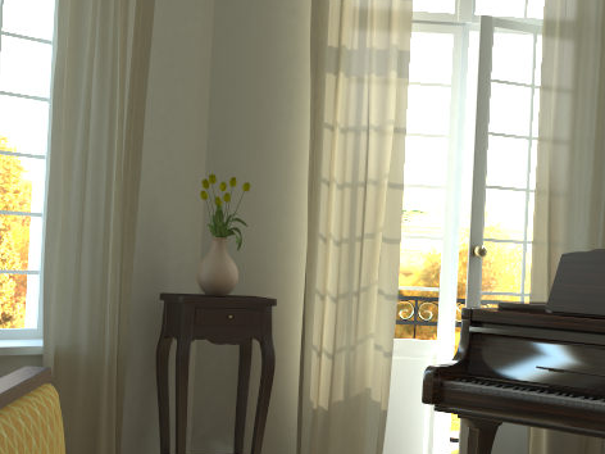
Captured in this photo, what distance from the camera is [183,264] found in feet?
19.7

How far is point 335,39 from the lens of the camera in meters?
5.94

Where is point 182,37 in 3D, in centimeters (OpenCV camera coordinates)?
(-63, -99, 597)

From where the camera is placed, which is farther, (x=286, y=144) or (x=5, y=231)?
(x=286, y=144)

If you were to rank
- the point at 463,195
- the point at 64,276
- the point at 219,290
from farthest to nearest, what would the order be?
1. the point at 463,195
2. the point at 219,290
3. the point at 64,276

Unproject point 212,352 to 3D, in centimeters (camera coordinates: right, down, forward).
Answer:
(-48, 67, 608)

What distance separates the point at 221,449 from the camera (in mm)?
6068

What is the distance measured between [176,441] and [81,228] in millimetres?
1137

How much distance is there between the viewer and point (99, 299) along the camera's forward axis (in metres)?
5.38

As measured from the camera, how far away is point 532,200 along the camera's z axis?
632cm

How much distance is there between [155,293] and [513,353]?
78.8 inches

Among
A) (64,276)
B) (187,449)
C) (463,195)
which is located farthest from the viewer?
(463,195)

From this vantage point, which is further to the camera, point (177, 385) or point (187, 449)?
point (187, 449)

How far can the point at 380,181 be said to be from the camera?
599cm

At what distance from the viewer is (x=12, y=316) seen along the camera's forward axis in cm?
563

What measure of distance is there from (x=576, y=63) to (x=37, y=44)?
277 centimetres

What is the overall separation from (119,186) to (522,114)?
2.29 m

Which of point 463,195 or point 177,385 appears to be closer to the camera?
point 177,385

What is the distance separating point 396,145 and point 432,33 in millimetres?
881

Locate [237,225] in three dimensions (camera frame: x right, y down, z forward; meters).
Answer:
(-0.35, -0.01, 6.10)

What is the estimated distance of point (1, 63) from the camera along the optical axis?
18.2 ft

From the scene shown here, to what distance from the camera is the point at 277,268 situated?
6.10m

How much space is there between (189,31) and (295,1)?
0.60m
